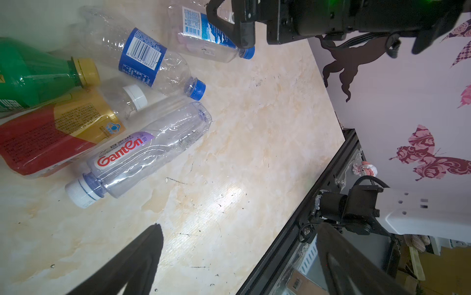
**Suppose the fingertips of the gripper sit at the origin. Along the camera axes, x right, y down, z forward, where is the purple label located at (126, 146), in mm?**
(-131, -44, 100)

